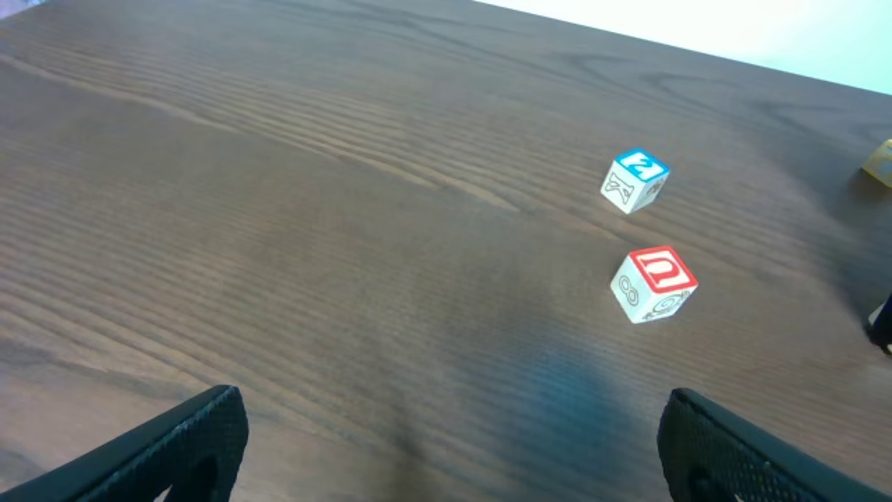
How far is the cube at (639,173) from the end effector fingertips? approx. 26.3 cm
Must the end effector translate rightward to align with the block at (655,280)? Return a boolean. true
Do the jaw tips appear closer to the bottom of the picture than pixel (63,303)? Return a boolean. true
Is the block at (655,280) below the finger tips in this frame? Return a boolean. false
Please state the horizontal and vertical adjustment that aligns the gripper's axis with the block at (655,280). right by 11.3 cm, then down by 5.0 cm
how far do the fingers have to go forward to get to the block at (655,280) approx. 14.3 cm
